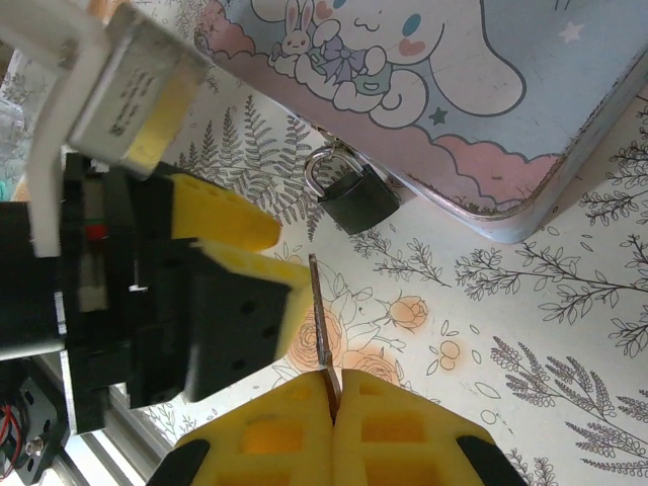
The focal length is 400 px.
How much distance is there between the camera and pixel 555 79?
0.111m

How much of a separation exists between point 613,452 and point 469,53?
0.519 ft

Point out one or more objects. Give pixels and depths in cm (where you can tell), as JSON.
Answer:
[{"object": "key", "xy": [322, 324]}, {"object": "padlock", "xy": [354, 199], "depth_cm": 19.3}]

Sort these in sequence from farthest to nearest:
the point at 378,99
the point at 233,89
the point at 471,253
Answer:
the point at 233,89
the point at 471,253
the point at 378,99

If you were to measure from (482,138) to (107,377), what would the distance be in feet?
0.445

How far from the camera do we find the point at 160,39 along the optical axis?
0.104m

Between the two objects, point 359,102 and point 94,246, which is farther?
point 359,102

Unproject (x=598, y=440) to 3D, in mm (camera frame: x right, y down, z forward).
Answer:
(107, 78, 154)

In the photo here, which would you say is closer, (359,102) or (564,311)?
(359,102)

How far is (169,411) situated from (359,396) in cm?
23.2

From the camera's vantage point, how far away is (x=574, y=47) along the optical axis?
110mm

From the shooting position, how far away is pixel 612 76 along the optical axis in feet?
0.343

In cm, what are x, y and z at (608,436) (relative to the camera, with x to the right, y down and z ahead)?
(11.0, 7.6, 15.3)

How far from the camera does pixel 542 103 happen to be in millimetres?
112

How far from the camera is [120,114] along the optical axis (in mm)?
107

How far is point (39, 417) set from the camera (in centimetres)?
31.4

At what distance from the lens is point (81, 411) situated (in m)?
0.123

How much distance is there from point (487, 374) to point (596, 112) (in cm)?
11.8
